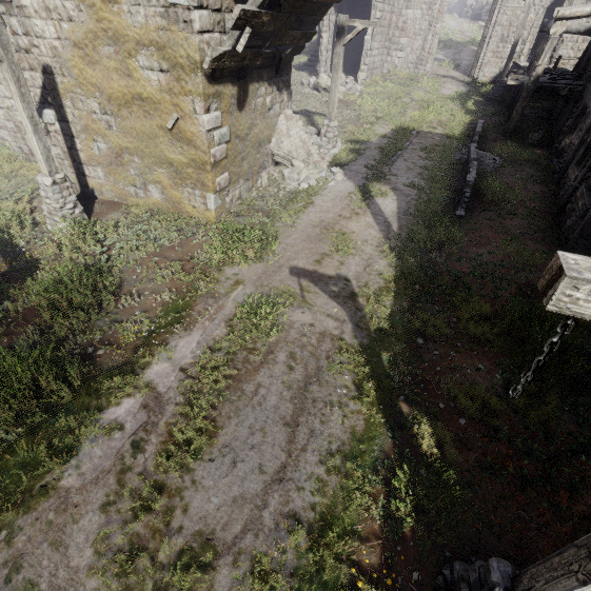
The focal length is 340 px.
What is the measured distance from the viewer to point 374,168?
13.4m

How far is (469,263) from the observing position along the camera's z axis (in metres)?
9.22

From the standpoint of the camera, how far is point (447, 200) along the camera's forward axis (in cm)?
1181

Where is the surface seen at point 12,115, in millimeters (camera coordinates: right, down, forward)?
(-10519, -6721, 12373)

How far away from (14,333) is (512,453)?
9913 millimetres

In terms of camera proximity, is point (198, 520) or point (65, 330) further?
point (65, 330)

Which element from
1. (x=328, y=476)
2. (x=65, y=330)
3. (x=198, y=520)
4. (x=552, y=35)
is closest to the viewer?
(x=198, y=520)

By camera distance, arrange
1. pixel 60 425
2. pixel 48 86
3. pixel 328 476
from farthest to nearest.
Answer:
pixel 48 86 → pixel 60 425 → pixel 328 476

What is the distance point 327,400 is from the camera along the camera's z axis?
19.6 feet

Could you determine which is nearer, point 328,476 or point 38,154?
point 328,476

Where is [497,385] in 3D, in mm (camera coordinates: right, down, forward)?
(3875, 1696, 6481)

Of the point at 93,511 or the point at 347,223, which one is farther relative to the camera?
the point at 347,223

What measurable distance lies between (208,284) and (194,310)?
900mm

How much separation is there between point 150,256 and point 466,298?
821 centimetres

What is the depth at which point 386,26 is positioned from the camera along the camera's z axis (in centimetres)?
2318

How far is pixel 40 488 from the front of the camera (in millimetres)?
4866

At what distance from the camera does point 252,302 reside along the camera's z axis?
768cm

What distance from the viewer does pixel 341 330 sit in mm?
7162

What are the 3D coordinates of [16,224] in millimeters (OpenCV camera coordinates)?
(-8429, -2160, 10222)

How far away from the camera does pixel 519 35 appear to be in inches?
733

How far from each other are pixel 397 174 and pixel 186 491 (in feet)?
40.5

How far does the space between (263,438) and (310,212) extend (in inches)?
285

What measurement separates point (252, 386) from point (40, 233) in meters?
8.95
